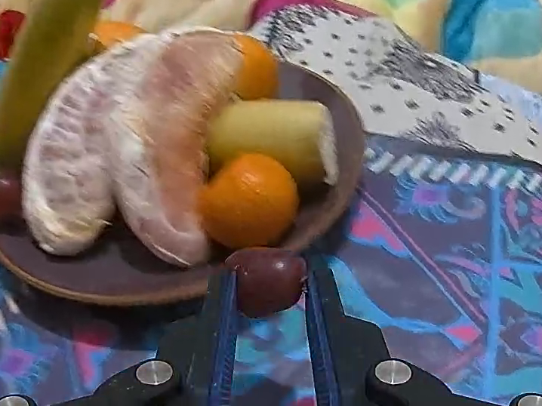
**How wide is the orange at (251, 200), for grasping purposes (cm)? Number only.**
3.7

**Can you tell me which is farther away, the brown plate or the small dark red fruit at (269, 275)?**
brown plate

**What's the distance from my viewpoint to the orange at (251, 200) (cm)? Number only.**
16.6

